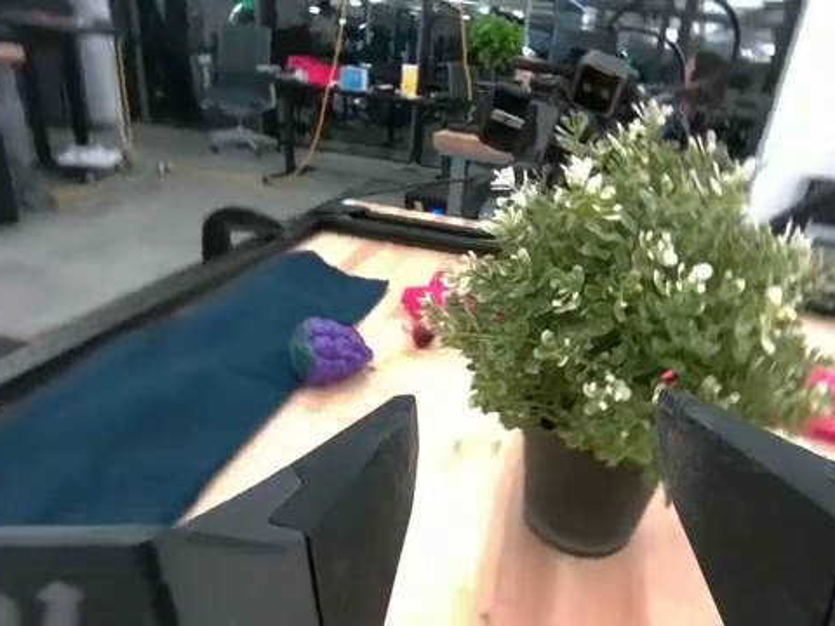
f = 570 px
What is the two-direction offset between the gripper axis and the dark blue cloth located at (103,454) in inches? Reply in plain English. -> To face the dark blue cloth head-on, the hand should translate 9.0 inches left and 5.0 inches down.
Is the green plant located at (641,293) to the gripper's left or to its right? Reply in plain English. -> Relative to the gripper, the green plant located at (641,293) is on the right.
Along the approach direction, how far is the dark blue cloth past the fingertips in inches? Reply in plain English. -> Measured along the approach axis, the fingertips are short of the dark blue cloth by 7.0 inches.
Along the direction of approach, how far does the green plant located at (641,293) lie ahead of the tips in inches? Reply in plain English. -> The approach-axis offset between the TCP and the green plant located at (641,293) is 4.2 inches.
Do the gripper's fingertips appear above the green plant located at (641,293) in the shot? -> No.
